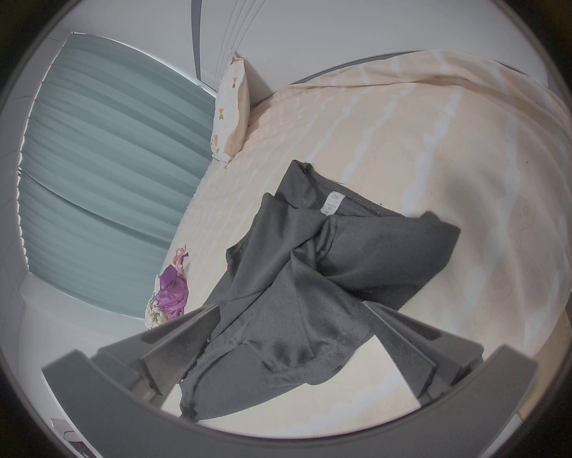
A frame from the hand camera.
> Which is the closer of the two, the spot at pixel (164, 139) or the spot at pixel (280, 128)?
The spot at pixel (280, 128)
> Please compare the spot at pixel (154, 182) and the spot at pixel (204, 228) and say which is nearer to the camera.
The spot at pixel (204, 228)
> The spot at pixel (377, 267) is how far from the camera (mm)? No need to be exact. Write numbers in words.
Ninety-nine millimetres
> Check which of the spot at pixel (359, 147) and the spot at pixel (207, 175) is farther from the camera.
The spot at pixel (207, 175)
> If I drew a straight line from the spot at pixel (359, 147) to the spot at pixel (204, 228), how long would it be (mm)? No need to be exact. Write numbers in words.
Five hundred four millimetres
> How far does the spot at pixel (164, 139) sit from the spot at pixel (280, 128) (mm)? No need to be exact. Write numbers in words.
One thousand three hundred eighty-two millimetres
